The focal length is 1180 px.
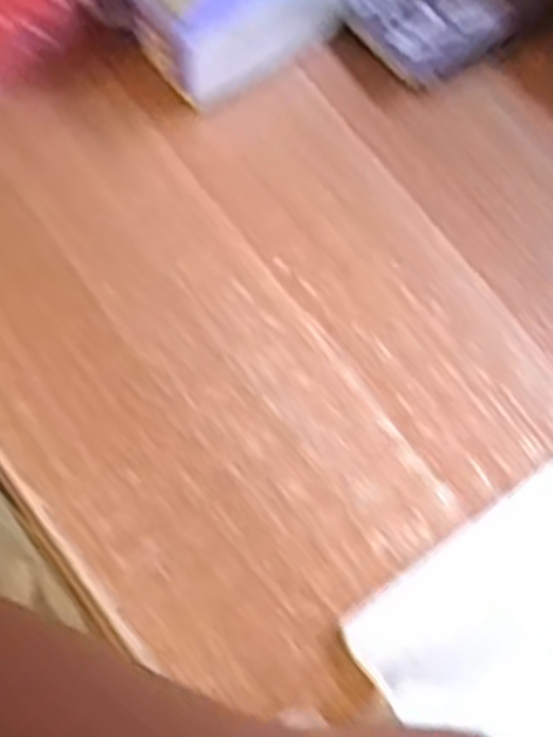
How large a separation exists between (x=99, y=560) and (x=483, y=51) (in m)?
0.343

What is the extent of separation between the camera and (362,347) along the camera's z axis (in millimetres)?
592

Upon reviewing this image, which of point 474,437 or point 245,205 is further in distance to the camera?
point 245,205

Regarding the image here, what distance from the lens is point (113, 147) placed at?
63.4 cm

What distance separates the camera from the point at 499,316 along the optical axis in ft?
1.973

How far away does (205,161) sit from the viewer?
0.639m

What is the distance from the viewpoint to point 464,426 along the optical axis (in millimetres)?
569

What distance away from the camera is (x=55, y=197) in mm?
612

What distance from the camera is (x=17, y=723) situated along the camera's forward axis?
315mm

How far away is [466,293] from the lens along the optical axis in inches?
23.95

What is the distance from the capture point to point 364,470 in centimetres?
56.3

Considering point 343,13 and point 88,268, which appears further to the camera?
point 343,13

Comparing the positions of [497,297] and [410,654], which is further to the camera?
[497,297]

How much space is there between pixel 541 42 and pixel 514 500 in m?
0.266

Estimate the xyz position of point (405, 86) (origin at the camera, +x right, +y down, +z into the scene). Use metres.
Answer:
(0.070, -0.148, 0.657)

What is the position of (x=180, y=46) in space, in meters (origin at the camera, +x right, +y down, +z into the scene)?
(-0.047, -0.160, 0.636)

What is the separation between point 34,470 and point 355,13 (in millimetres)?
301

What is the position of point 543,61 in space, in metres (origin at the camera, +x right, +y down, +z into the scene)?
(0.145, -0.163, 0.659)

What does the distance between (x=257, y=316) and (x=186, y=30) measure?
0.490 ft

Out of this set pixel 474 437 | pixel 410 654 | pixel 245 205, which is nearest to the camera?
pixel 410 654

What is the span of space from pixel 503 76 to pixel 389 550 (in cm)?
27.7

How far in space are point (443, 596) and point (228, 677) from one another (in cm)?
10.4

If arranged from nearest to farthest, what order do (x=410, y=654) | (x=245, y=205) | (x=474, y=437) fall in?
(x=410, y=654), (x=474, y=437), (x=245, y=205)
